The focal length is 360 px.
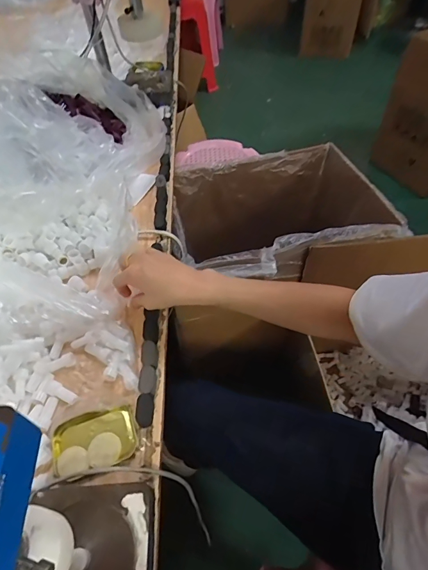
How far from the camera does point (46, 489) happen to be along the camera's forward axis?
383mm

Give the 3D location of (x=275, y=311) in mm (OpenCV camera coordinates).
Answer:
(80, 34, 469)

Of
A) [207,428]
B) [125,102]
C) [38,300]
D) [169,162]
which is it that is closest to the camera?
[38,300]

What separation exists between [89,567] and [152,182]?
63.8 centimetres

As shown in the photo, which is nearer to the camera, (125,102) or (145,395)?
(145,395)

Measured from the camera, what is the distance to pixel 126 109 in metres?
0.838

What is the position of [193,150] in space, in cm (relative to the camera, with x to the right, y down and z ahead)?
(-6.9, -44.8, 121.0)

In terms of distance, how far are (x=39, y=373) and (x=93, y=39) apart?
2.646ft

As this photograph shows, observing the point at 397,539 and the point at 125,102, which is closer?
the point at 397,539

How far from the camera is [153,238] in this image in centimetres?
64.4

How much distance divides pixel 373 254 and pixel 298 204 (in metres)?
0.341

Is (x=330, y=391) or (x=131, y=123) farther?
(x=330, y=391)

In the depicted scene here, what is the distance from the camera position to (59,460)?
42.2cm

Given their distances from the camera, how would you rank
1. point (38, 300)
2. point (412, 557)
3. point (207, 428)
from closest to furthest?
point (412, 557) < point (38, 300) < point (207, 428)

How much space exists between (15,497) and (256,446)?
18.65 inches

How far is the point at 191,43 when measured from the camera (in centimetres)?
215.6

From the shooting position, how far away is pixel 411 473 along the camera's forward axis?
18.06 inches

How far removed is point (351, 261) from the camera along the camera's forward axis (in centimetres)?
81.0

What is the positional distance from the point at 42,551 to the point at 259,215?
3.126 ft

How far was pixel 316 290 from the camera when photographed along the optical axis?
0.471m

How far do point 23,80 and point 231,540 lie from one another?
1.177 metres

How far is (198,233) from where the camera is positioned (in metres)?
1.067

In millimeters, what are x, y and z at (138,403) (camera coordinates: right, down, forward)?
(-95, 150, 455)
